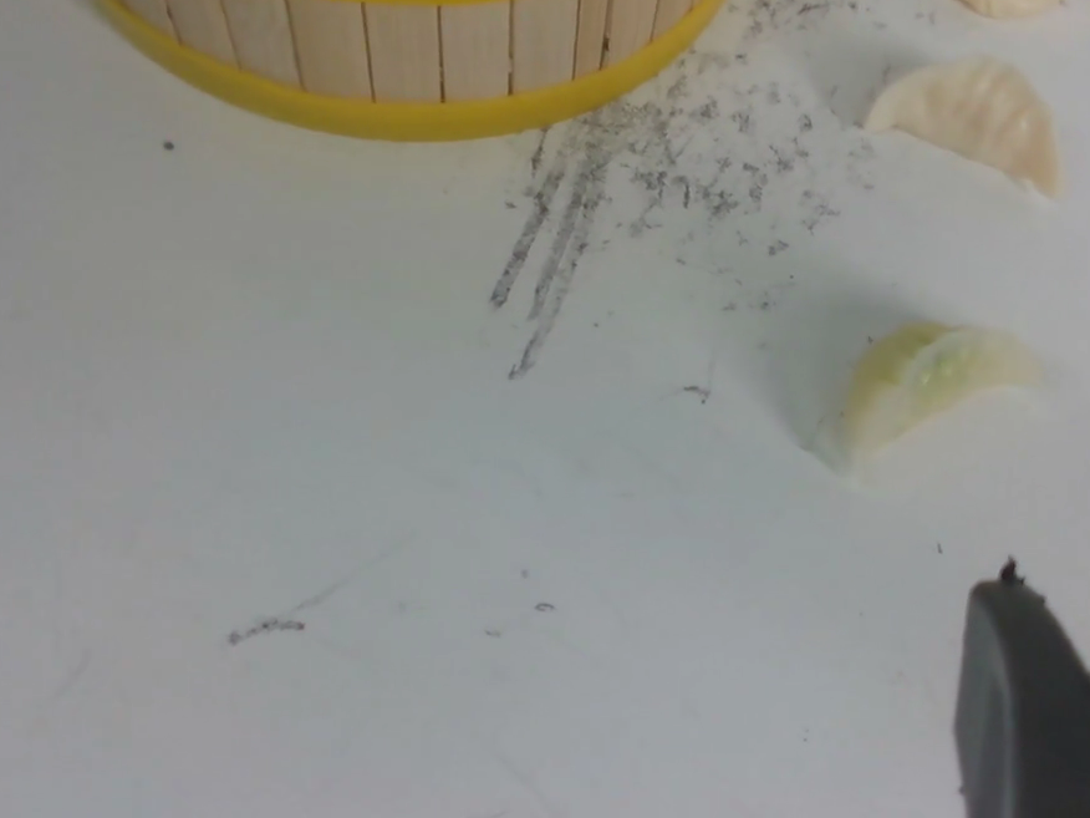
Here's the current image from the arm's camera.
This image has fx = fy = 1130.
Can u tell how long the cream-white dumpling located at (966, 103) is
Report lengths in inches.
It's 2.0 inches long.
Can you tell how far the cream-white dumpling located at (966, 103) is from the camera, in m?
Its depth is about 0.339 meters.
